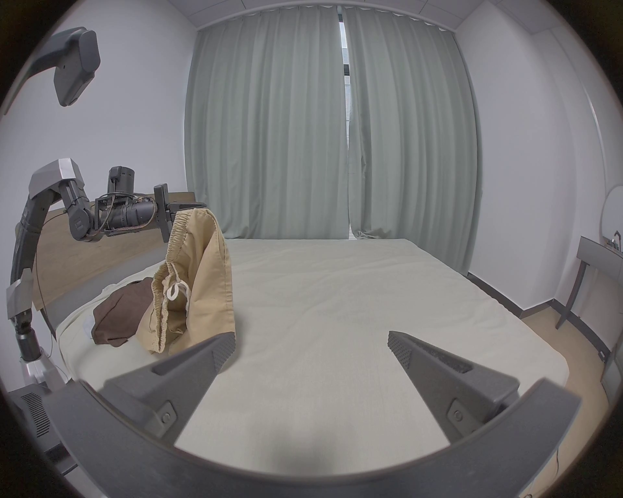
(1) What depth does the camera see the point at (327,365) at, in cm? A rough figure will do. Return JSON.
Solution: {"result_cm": 34}
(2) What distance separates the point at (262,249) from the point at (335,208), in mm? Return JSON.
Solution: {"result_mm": 687}
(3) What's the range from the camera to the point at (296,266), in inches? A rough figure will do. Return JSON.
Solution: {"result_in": 36}
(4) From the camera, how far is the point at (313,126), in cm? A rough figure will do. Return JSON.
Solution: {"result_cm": 117}
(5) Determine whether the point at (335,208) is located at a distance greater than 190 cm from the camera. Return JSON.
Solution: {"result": false}
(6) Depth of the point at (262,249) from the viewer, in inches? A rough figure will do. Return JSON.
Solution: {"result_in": 47}
